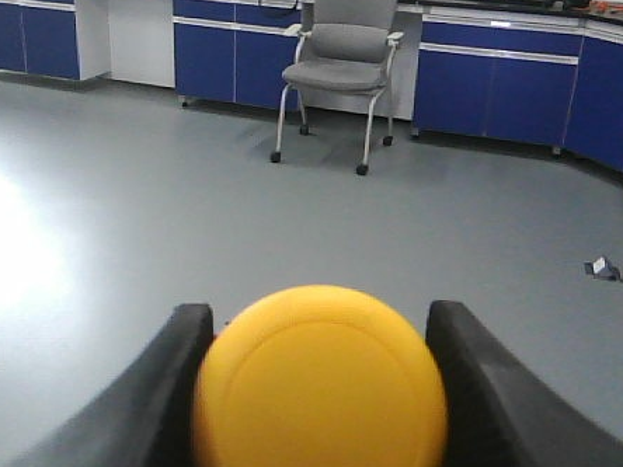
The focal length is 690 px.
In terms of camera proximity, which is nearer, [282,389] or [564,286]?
[282,389]

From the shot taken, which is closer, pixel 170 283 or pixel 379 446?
pixel 379 446

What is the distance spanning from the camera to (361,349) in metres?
0.10

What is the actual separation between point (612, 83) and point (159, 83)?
278.1 cm

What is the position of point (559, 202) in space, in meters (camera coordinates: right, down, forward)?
(1.107, -0.139, 3.103)

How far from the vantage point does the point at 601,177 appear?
11.200 feet

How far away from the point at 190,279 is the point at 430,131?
2.14 m

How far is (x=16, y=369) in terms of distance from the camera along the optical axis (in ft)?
6.09

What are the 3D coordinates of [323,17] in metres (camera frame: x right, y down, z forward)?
(0.065, -1.153, 3.633)

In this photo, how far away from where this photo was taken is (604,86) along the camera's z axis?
3.35 meters

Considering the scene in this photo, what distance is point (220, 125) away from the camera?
3.97 m

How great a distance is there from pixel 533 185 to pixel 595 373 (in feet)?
5.04

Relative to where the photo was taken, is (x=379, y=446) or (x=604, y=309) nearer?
(x=379, y=446)

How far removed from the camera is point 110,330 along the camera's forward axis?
202.9cm

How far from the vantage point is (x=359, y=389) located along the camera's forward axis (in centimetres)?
9.7

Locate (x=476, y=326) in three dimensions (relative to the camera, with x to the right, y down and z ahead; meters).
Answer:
(0.025, 0.014, 0.106)

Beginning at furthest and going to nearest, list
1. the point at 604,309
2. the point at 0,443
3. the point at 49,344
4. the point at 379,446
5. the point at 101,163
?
the point at 101,163
the point at 604,309
the point at 49,344
the point at 0,443
the point at 379,446

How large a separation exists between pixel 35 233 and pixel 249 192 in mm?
883

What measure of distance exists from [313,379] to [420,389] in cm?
1.6

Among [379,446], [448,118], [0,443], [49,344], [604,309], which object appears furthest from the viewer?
[448,118]

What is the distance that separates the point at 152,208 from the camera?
9.323 feet

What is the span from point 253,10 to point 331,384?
13.089ft

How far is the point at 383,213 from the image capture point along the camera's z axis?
2891 mm
